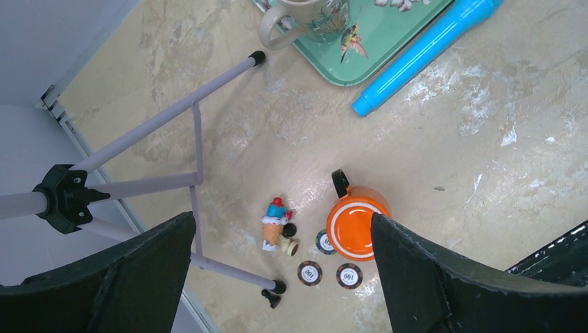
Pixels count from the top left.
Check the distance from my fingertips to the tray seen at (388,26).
About 38.1 cm
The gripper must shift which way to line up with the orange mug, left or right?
Right
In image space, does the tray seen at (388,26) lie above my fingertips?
Yes
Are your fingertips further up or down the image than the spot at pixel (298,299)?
Up
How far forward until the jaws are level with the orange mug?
About 12.9 cm
